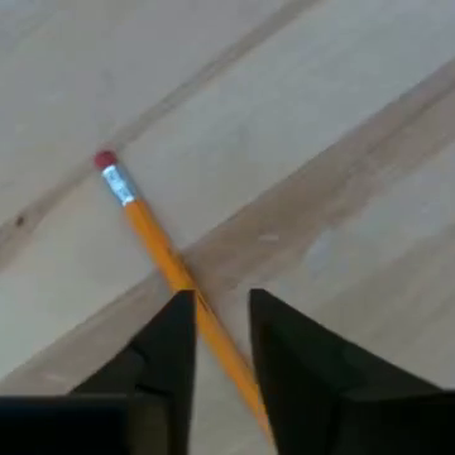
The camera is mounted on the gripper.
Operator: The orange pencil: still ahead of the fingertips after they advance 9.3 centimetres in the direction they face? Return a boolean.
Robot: False
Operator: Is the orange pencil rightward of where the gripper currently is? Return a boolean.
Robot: False
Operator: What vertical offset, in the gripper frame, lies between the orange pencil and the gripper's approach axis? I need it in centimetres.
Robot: Up 0.4 centimetres.
